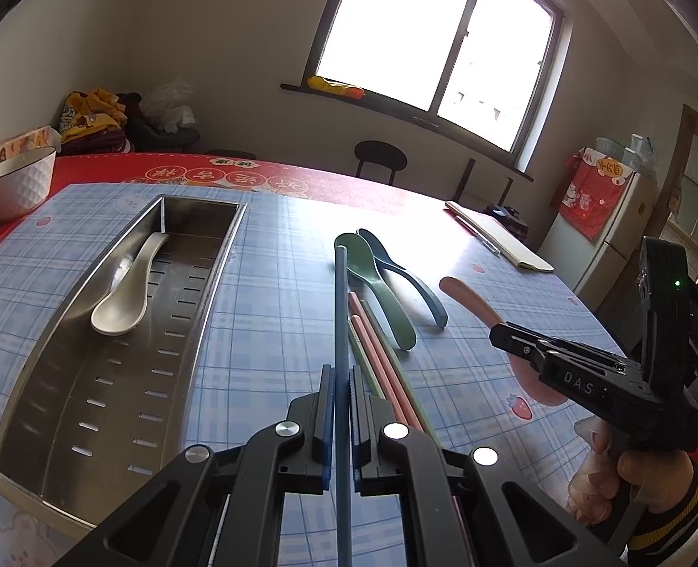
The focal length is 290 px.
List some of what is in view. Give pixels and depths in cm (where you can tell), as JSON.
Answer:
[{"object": "perforated steel tray", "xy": [105, 391], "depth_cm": 11.5}, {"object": "blue chopstick", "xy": [342, 481], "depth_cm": 9.7}, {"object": "long slate-blue chopstick", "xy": [341, 324]}]

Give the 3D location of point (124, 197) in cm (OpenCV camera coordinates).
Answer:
(-29.7, -12.0, 29.4)

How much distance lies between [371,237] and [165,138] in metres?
0.899

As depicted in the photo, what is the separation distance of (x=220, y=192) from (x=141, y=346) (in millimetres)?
285

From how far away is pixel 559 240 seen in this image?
152.8 cm

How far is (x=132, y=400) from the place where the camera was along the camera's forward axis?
11.9 cm

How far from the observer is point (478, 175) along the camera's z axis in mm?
1462

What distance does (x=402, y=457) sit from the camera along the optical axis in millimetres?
67

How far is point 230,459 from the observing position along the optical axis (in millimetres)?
65

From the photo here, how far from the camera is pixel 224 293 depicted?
214mm

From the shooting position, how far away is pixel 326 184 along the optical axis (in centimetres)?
52.7

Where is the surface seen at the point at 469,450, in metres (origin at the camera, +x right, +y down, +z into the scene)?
(0.080, 0.108, 0.158)

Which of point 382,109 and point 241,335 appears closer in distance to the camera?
point 241,335

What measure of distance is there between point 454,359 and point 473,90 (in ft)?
5.563

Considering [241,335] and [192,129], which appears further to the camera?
[192,129]

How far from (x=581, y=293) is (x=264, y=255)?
185.1 centimetres

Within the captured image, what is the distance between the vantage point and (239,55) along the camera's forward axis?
87.2cm

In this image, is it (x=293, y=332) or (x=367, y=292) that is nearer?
(x=293, y=332)
